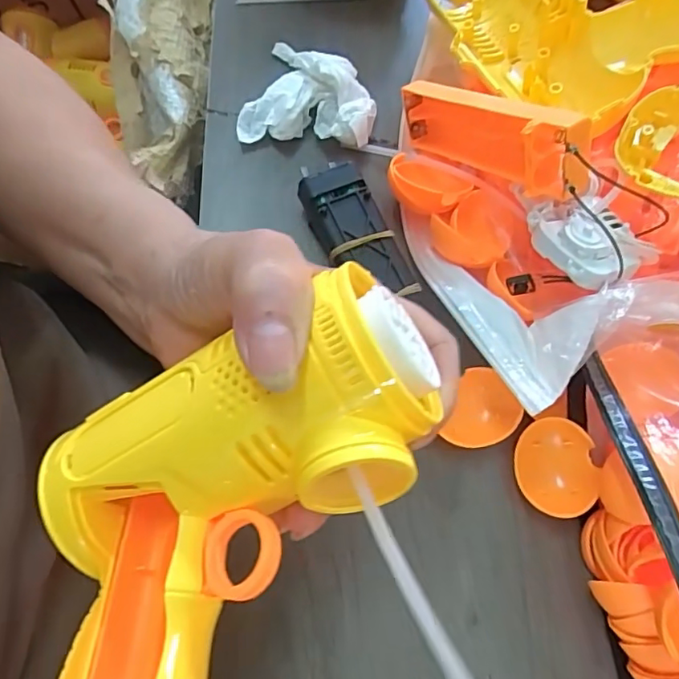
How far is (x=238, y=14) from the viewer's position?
1.163 ft

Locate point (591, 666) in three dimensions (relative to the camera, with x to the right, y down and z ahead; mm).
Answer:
(107, 139, 235)

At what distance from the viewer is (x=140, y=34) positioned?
33.1 cm

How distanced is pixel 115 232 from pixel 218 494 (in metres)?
0.113

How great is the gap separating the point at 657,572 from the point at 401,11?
34.2 cm

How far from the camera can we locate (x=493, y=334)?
0.246 m

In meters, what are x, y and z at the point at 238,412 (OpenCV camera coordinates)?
(-0.028, 0.020, 0.154)

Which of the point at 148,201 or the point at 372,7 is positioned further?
the point at 372,7

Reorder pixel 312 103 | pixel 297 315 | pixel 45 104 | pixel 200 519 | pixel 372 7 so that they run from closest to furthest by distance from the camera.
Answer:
pixel 297 315
pixel 200 519
pixel 45 104
pixel 312 103
pixel 372 7

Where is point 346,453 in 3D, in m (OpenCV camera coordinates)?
(0.002, 0.029, 0.141)

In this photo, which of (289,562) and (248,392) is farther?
(289,562)

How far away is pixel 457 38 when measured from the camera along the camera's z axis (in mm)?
284

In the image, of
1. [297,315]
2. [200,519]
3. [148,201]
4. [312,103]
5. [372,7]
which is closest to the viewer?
[297,315]

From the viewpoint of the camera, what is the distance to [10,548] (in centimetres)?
19.3

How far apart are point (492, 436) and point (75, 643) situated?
0.178 metres

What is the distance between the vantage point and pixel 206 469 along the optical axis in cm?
15.8

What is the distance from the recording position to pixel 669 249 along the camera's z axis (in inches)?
10.18

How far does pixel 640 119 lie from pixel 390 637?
247 millimetres

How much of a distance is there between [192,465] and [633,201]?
0.230 metres

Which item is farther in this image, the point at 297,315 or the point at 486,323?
the point at 486,323

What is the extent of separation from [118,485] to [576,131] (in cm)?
21.5

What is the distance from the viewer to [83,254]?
0.226 metres

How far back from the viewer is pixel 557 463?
0.841 ft
